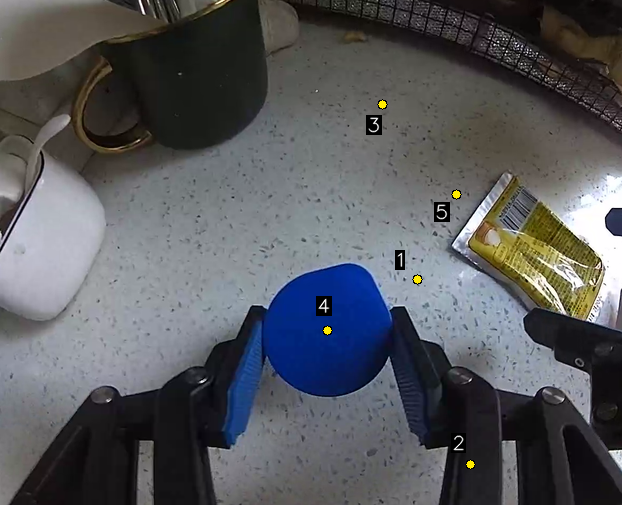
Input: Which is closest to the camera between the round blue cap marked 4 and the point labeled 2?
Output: The point labeled 2
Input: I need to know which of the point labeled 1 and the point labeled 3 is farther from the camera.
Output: The point labeled 3
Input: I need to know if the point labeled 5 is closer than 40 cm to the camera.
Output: Yes
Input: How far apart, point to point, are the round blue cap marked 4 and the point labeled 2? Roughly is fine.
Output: 6 cm
